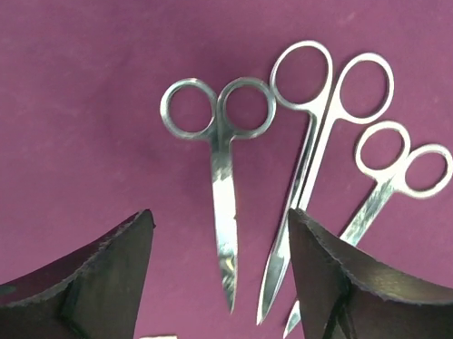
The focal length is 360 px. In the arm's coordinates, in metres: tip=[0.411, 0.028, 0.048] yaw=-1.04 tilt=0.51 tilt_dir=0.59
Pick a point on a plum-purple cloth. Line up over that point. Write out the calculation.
Plum-purple cloth: at (62, 62)
Going straight down, the gripper lands at: (225, 182)
Offset right in the picture: about -0.074 m
Offset up in the picture: about 0.059 m
Picture right, in the arm's axes = (cos(yaw), sin(yaw)) = (cos(-1.04), sin(-1.04)) = (0.506, -0.862)
Picture up, in the arm's axes = (-sin(yaw), cos(yaw)) = (0.862, 0.506)
Move = offset right * picture right + offset up * picture up = -0.074 * (0.506, -0.862) + 0.059 * (0.862, 0.506) = (0.013, 0.094) m
Target = tip + move = (0.411, 0.028) + (0.013, 0.094) = (0.424, 0.122) m
Length of the move = sqrt(0.013^2 + 0.094^2) = 0.095 m
Already lined up (within 0.02 m)? 0.095 >= 0.02, so no
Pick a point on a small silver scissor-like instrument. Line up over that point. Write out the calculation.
Small silver scissor-like instrument: at (390, 178)
Going straight down, the gripper lands at: (225, 182)
Offset right in the picture: about 0.083 m
Offset up in the picture: about 0.005 m
Picture right, in the arm's axes = (cos(yaw), sin(yaw)) = (cos(-1.04), sin(-1.04)) = (0.506, -0.862)
Picture up, in the arm's axes = (-sin(yaw), cos(yaw)) = (0.862, 0.506)
Move = offset right * picture right + offset up * picture up = 0.083 * (0.506, -0.862) + 0.005 * (0.862, 0.506) = (0.046, -0.069) m
Target = tip + move = (0.411, 0.028) + (0.046, -0.069) = (0.457, -0.041) m
Length of the move = sqrt(0.046^2 + (-0.069)^2) = 0.083 m
Already lined up (within 0.02 m)? 0.083 >= 0.02, so no
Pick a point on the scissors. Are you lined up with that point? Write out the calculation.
Scissors: at (221, 130)
Going straight down, the gripper lands at: (225, 182)
Offset right in the picture: about -0.002 m
Offset up in the picture: about 0.028 m
Picture right, in the arm's axes = (cos(yaw), sin(yaw)) = (cos(-1.04), sin(-1.04)) = (0.506, -0.862)
Picture up, in the arm's axes = (-sin(yaw), cos(yaw)) = (0.862, 0.506)
Move = offset right * picture right + offset up * picture up = -0.002 * (0.506, -0.862) + 0.028 * (0.862, 0.506) = (0.023, 0.016) m
Target = tip + move = (0.411, 0.028) + (0.023, 0.016) = (0.434, 0.044) m
Length of the move = sqrt(0.023^2 + 0.016^2) = 0.028 m
Lined up (within 0.02 m)? 0.028 >= 0.02, so no
